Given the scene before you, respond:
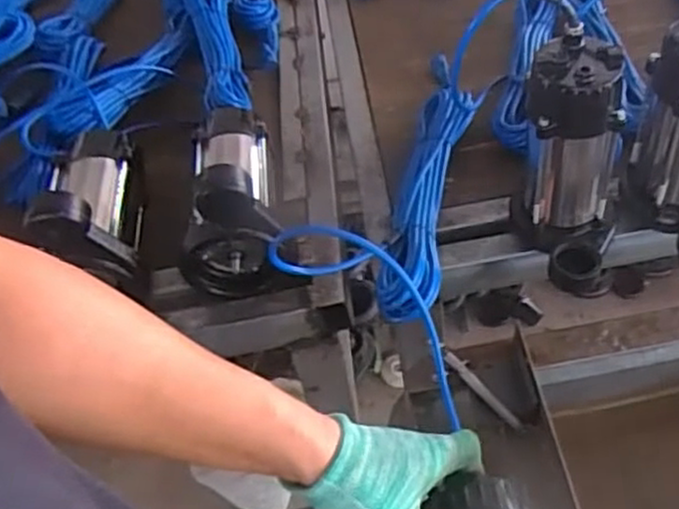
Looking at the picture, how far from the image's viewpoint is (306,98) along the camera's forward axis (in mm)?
1024

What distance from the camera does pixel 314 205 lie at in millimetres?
897

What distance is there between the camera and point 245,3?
116.9 centimetres

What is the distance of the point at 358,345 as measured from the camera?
162.0 cm

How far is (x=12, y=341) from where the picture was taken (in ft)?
1.40

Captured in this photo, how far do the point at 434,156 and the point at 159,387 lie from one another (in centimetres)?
48.4

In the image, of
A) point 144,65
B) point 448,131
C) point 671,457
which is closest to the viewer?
point 671,457

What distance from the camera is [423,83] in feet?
3.32

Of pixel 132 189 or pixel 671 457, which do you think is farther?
pixel 132 189

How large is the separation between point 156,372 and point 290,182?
1.582 feet

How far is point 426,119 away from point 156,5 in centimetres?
72.6

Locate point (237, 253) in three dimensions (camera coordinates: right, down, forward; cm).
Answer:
(-10.4, -0.3, 79.0)

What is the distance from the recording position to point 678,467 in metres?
0.76

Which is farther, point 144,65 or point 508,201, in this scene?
point 144,65

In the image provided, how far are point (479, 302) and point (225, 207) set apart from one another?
3.471 ft

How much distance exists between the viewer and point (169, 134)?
1.02m

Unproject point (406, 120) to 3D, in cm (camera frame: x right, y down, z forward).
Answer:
(9.5, -18.2, 94.7)

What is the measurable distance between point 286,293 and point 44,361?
1.248 ft

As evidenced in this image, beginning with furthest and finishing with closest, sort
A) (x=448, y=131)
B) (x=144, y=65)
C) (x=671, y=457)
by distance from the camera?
(x=144, y=65) → (x=448, y=131) → (x=671, y=457)

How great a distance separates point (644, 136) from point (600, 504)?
1.388 feet

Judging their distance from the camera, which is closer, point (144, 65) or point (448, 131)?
point (448, 131)

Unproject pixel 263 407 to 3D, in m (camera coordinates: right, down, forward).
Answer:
(-0.045, 0.096, 0.470)

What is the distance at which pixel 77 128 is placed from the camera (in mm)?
974
